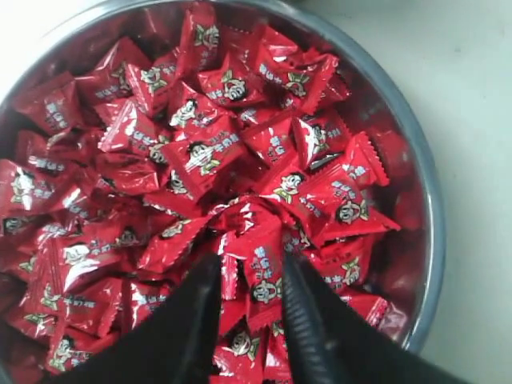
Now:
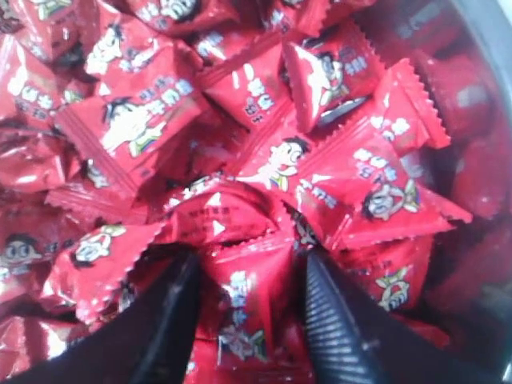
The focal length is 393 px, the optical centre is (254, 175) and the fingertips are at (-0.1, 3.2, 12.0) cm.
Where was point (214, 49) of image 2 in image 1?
[251, 117]
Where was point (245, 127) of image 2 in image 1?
[265, 165]
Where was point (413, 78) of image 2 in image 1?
[367, 143]
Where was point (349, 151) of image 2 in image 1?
[329, 182]
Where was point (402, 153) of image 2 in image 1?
[361, 188]
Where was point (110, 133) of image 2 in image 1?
[190, 161]
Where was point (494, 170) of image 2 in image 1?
[413, 201]
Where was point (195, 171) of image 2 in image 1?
[232, 190]
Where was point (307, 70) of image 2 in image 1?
[306, 133]
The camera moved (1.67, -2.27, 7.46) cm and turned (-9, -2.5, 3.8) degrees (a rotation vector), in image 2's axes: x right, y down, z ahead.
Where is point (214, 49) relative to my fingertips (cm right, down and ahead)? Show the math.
In image 1: (251, 117)
Lens distortion: small
With the camera's turn undone = (251, 117) rotated by (9, 2.5, -3.8) degrees = (262, 52)
Parallax in x = 262 - 214 = 48 px
Pixels from centre = 262 - 254 = 8 px
Depth = (focal length * move right - pixels from centre * move ahead) / parallax = (393 * 1.67 - 8 * 7.46) / 48 = (656.31 - 59.68) / 48 = 596.63 / 48 = 12.4 cm
Right of the camera = (x - centre x) * depth / focal length = (214 - 254) * 12.4 / 393 = -1.3 cm
Down from the camera = (y - centre y) * depth / focal length = (49 - 175) * 12.4 / 393 = -4.0 cm
From the fingertips = (right, down, depth) - fingertips = (-1.3, -4.0, 12.4) - (-0.1, 3.2, 12.0) = (-1.2, -7.2, 0.4) cm
Between the fingers? no
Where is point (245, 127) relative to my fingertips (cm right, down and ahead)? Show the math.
In image 1: (265, 165)
Lens distortion: small
With the camera's turn undone = (265, 165) rotated by (9, 2.5, -3.8) degrees = (280, 101)
Parallax in x = 280 - 245 = 35 px
Pixels from centre = 280 - 254 = 26 px
Depth = (focal length * move right - pixels from centre * move ahead) / parallax = (393 * 1.67 - 26 * 7.46) / 35 = (656.31 - 193.96) / 35 = 462.35 / 35 = 13.2 cm
Right of the camera = (x - centre x) * depth / focal length = (245 - 254) * 13.2 / 393 = -0.3 cm
Down from the camera = (y - centre y) * depth / focal length = (127 - 175) * 13.2 / 393 = -1.6 cm
From the fingertips = (right, down, depth) - fingertips = (-0.3, -1.6, 13.2) - (-0.1, 3.2, 12.0) = (-0.2, -4.8, 1.2) cm
Between the fingers? no
